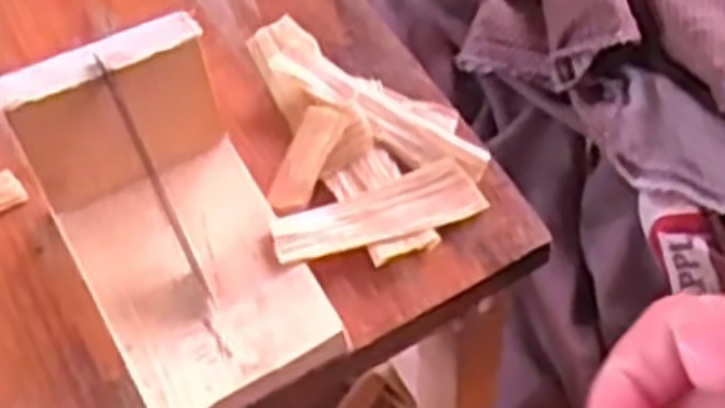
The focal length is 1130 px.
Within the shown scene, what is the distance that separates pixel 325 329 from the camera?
41.7 centimetres

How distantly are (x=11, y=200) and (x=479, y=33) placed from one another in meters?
0.41

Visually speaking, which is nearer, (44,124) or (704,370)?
(704,370)

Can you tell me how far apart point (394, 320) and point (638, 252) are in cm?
32.2

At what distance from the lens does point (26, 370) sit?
1.403 ft

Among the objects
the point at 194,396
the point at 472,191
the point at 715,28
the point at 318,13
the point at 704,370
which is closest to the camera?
the point at 704,370

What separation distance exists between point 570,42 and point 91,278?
1.366ft

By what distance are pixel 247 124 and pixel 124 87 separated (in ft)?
0.25

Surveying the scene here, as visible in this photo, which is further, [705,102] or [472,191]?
[705,102]

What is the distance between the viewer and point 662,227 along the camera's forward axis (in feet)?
2.28

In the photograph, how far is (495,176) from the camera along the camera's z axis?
1.511 feet

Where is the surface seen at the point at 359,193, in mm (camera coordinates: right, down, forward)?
(-1, -4, 456)

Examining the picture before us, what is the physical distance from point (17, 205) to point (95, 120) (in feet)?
0.23

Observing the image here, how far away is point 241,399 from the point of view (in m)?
0.41

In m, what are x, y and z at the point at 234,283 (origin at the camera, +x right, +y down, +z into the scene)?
(-0.048, 0.030, 0.425)

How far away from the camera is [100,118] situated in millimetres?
422

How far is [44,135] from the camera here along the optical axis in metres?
0.41

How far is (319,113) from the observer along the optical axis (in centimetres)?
46.9

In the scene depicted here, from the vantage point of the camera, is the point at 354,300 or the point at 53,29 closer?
the point at 354,300

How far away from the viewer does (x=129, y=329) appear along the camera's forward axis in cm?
41.8

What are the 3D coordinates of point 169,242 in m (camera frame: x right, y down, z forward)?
(-0.074, 0.015, 0.434)

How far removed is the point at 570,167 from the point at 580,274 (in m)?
0.08

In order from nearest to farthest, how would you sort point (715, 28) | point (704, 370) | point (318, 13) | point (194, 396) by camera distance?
1. point (704, 370)
2. point (194, 396)
3. point (318, 13)
4. point (715, 28)
